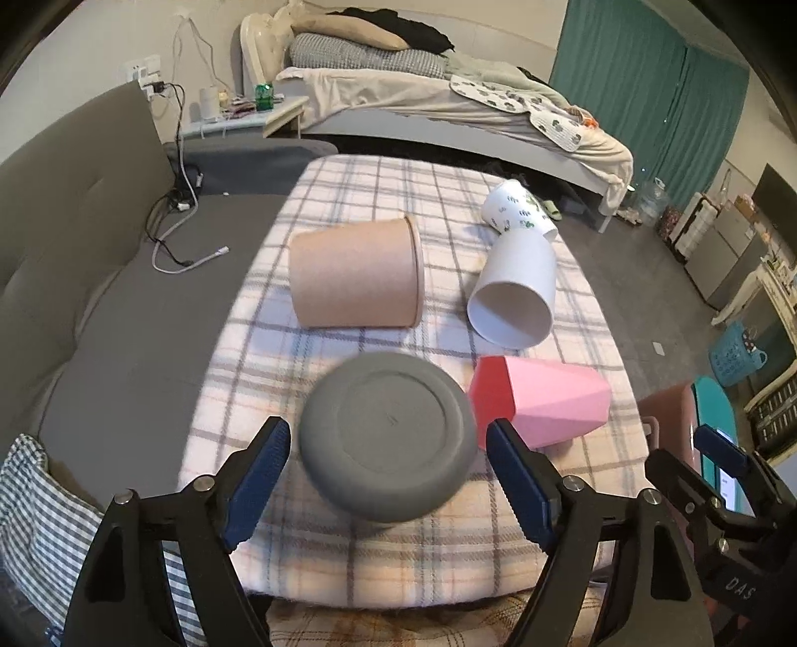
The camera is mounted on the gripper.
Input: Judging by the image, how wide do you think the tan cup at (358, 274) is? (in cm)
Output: I'd estimate 8.8 cm.
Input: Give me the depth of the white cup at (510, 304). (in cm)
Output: Somewhere near 25.1 cm.
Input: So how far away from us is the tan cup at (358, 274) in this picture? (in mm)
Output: Its depth is about 194 mm.
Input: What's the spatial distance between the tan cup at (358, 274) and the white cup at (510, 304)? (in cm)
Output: Best guess: 13.9 cm.
